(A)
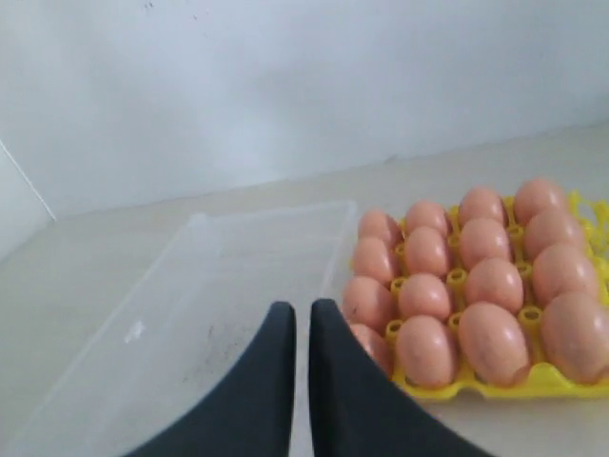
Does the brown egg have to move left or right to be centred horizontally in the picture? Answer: left
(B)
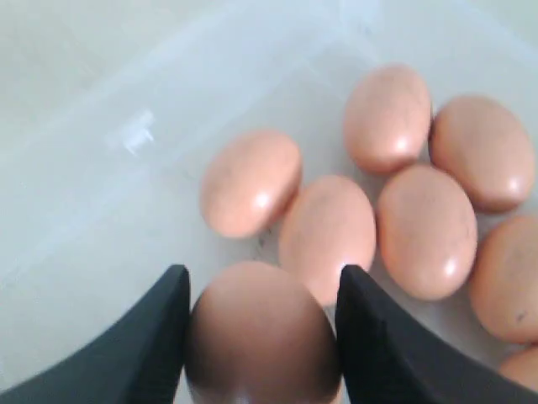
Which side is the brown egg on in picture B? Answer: right
